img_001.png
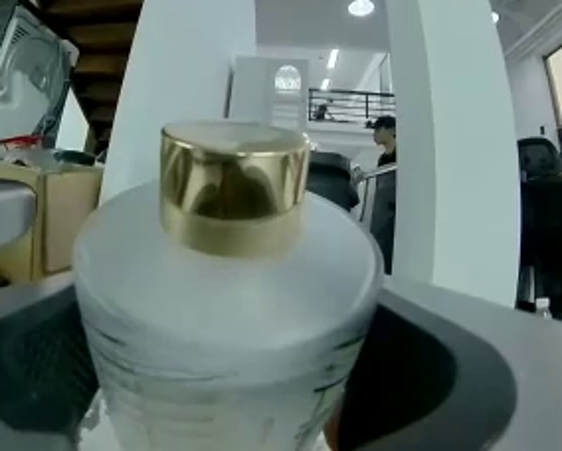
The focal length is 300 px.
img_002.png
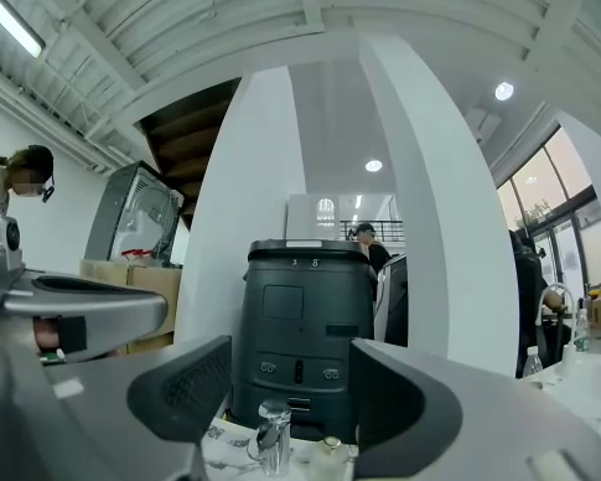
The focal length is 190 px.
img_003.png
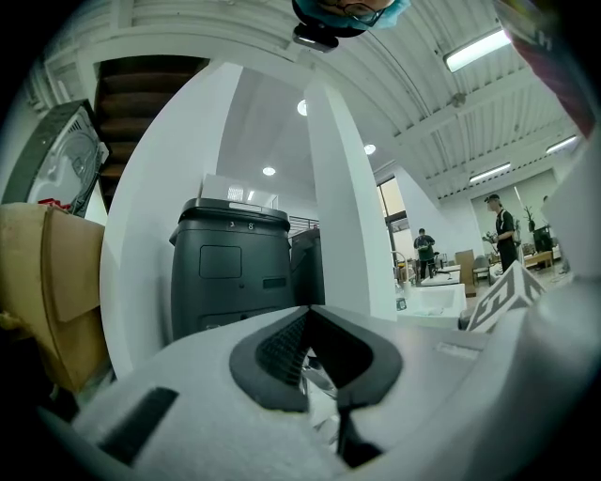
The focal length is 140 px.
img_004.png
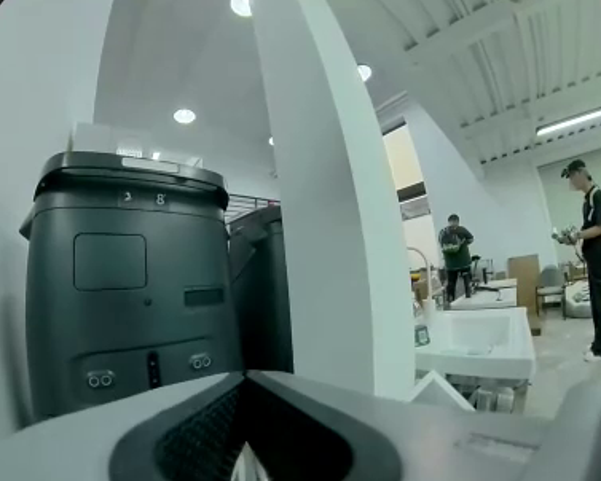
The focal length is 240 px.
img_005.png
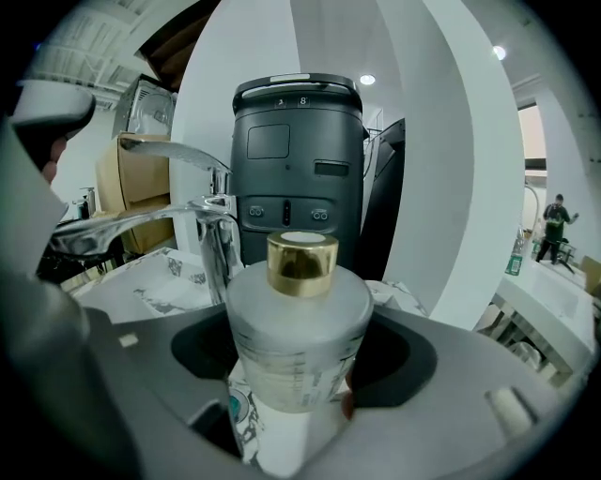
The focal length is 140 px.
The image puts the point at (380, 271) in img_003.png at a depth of 48.5 centimetres.
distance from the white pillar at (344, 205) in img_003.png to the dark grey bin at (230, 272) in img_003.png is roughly 51.0 centimetres
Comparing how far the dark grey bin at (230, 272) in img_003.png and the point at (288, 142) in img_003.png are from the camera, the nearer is the dark grey bin at (230, 272) in img_003.png.
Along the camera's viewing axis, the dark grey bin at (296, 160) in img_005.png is 43.3 centimetres out.
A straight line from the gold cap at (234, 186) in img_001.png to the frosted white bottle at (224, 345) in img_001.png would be 2.8 centimetres long.
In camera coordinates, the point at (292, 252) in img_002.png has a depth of 70.5 centimetres.
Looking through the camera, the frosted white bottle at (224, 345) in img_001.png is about 5.2 centimetres away.
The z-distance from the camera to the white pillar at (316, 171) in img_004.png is 57.5 centimetres.
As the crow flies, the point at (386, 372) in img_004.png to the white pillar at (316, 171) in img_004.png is 46.3 centimetres.
